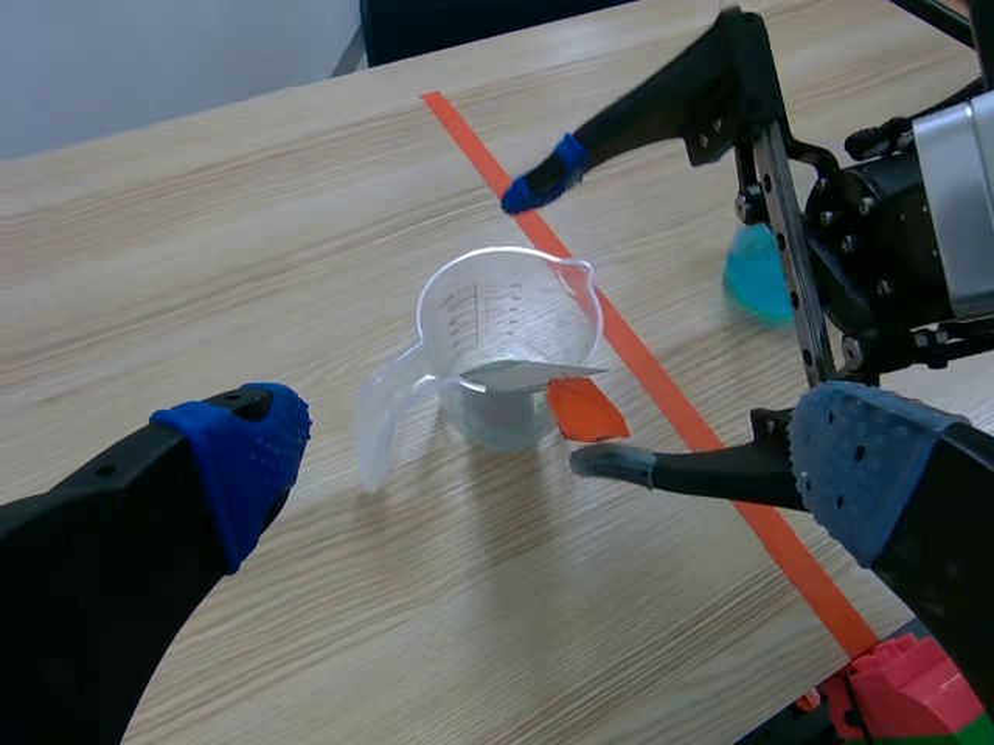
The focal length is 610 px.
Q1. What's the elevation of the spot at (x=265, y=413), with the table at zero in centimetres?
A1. It's 24.2 centimetres up.

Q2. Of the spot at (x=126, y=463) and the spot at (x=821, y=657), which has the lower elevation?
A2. The spot at (x=821, y=657) is lower.

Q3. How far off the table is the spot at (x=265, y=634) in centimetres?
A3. It's 0.0 centimetres up.

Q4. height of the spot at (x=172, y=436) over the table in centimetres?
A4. It's 25.4 centimetres up.

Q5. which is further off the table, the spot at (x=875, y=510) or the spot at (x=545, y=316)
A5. The spot at (x=875, y=510) is higher.

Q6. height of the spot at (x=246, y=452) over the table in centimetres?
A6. It's 24.3 centimetres up.

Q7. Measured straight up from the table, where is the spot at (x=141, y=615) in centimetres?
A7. It's 24.6 centimetres up.

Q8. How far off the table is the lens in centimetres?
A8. It's 32.8 centimetres up.

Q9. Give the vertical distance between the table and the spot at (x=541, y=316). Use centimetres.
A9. It's 4.8 centimetres up.

